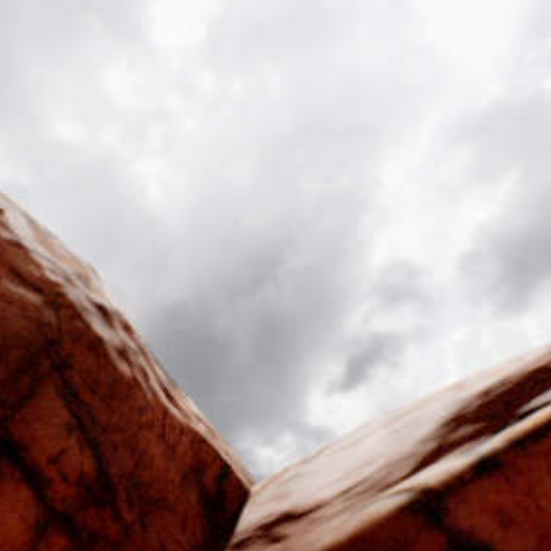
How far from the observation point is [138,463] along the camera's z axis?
710 centimetres

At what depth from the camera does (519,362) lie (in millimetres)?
8362

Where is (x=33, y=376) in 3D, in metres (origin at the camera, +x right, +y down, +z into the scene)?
(-2.40, 1.00, 5.81)

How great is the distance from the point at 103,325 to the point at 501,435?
502cm

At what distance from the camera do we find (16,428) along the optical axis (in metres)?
5.40

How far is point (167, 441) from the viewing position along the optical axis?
799 centimetres

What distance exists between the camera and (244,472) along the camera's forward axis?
9733mm

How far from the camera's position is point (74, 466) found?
231 inches

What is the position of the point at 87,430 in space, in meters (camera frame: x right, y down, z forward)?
(-2.03, 1.68, 6.32)

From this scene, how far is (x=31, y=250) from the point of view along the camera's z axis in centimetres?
800

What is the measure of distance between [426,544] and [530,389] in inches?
97.9

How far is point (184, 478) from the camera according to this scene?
7799mm

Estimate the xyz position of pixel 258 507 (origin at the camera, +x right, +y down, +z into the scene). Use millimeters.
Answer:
(-236, 3174, 8017)

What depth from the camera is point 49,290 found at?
7.23 metres

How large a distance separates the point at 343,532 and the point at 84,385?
124 inches

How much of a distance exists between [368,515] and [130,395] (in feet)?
11.1
